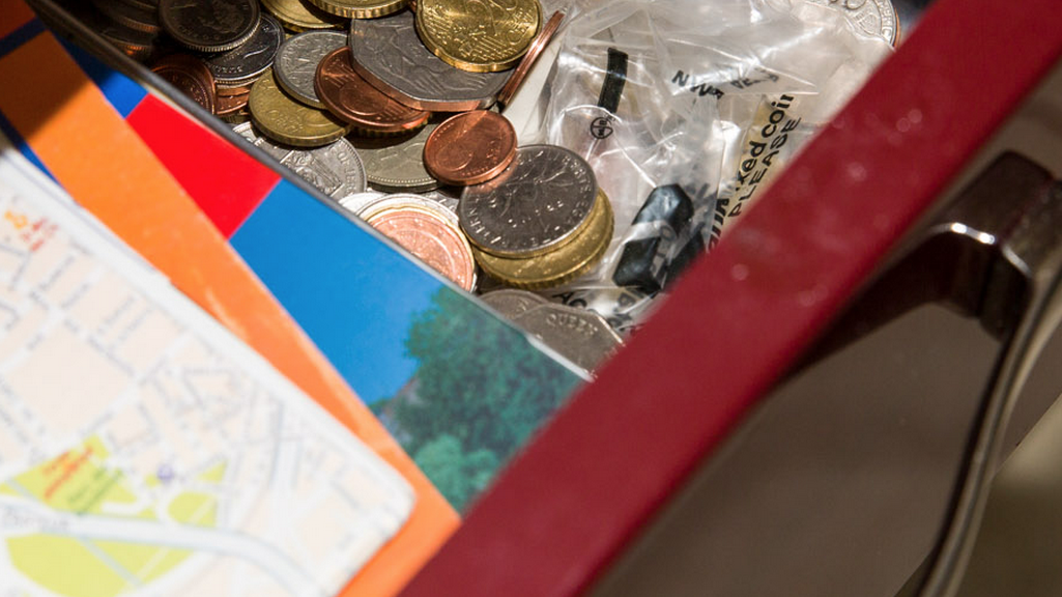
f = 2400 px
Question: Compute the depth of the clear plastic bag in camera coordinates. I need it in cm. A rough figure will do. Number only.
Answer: 37

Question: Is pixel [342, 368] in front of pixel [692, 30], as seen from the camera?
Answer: yes

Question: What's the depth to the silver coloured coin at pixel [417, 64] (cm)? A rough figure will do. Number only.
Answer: 38

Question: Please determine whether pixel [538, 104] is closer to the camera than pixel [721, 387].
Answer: no

